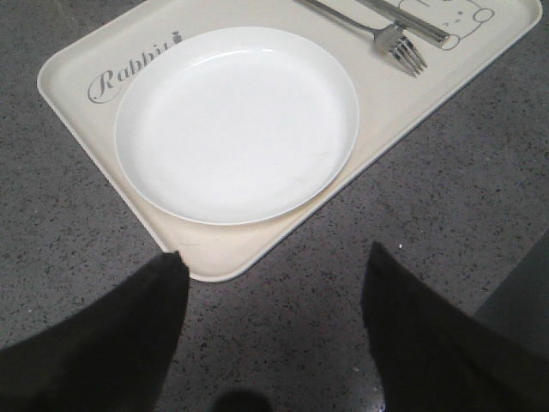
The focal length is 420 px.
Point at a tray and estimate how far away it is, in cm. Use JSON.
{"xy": [84, 79], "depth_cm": 37.6}
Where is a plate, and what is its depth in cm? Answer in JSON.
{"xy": [237, 126], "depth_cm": 33.4}
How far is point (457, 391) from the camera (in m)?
0.07
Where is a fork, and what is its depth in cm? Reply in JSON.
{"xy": [389, 40], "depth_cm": 35.6}
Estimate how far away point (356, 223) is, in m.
0.29
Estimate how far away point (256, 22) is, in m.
0.40
